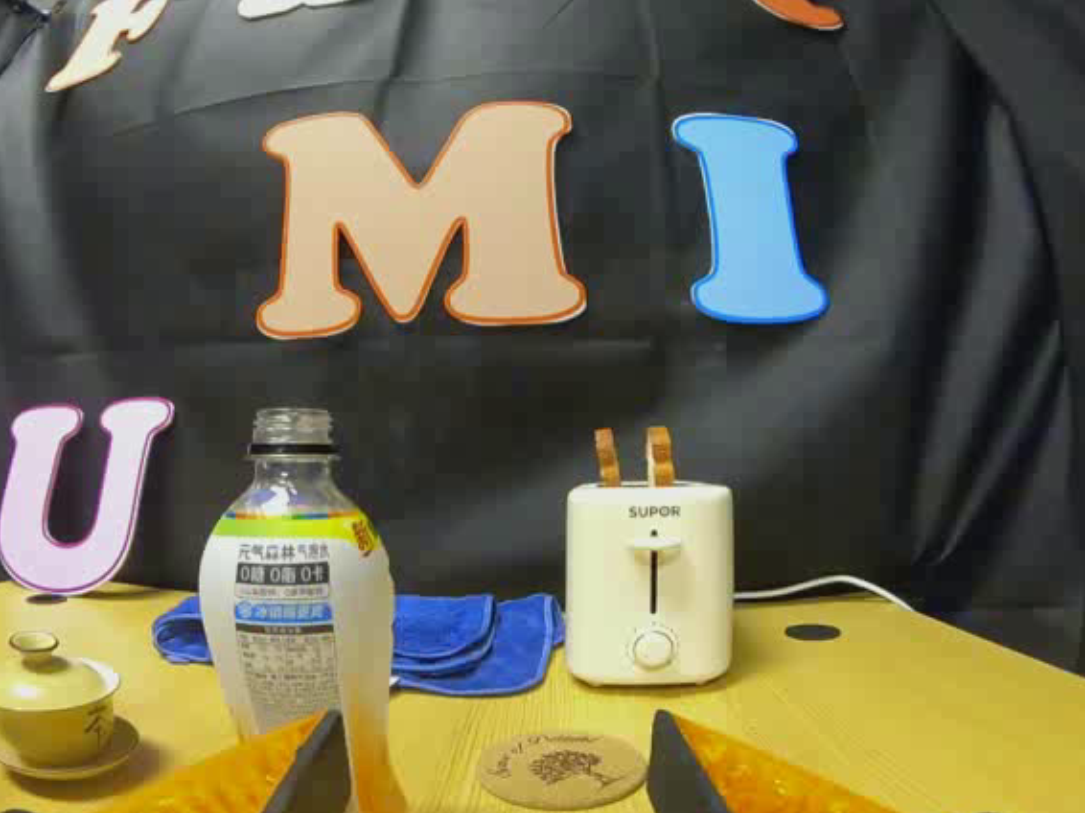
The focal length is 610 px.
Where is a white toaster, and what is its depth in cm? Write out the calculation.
Location: (652, 581)
Edges: (566, 582), (733, 582)
Apparent size = 733 − 566 = 167 px
Actual size ≈ 12.6 cm
Distance from the camera = focal length × actual size / apparent size = 610 × 12.6 / 167 = 46.0 cm
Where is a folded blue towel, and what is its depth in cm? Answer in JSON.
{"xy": [455, 635], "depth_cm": 53.1}
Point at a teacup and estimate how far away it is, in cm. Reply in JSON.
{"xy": [46, 696], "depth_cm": 21.8}
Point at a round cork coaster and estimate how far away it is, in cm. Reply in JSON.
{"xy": [562, 769], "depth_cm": 31.2}
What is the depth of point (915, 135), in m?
0.583
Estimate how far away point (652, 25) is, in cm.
66.1
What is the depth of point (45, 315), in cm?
70.0
